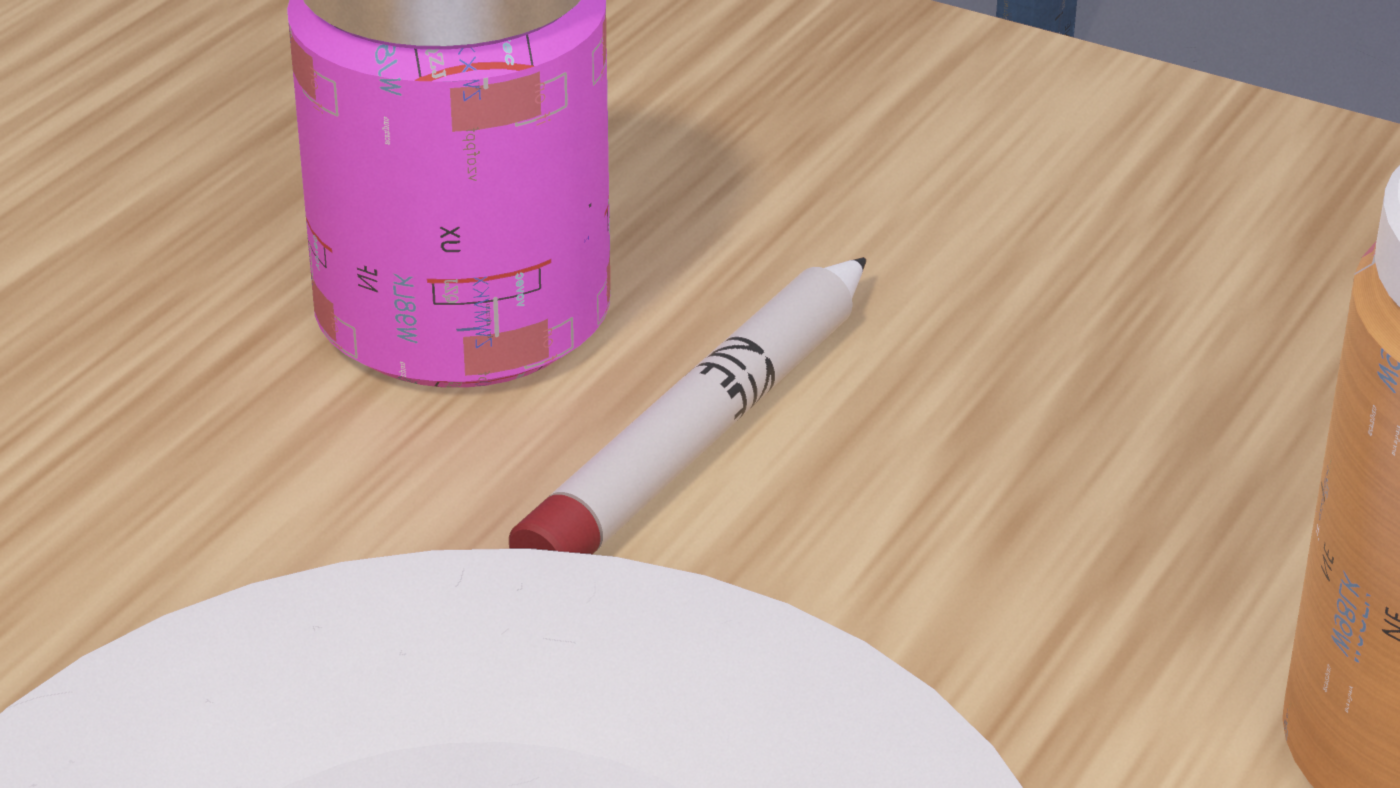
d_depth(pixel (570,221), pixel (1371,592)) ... 0.13 m
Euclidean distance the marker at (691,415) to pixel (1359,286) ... 0.17 m
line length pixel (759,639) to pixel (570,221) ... 0.12 m
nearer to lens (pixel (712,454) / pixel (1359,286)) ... pixel (1359,286)
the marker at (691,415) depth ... 0.62 m
